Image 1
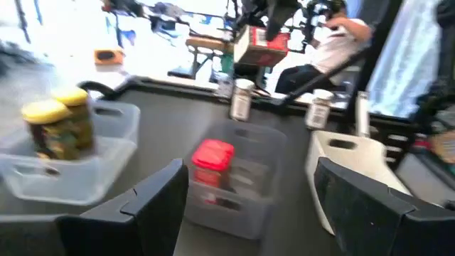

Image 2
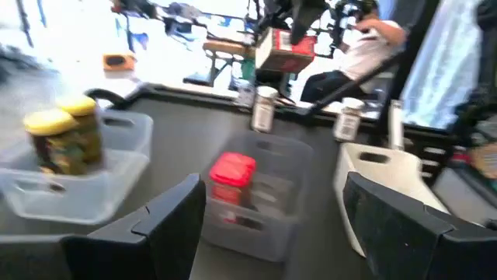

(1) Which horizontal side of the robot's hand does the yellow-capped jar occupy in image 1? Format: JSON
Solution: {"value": "left"}
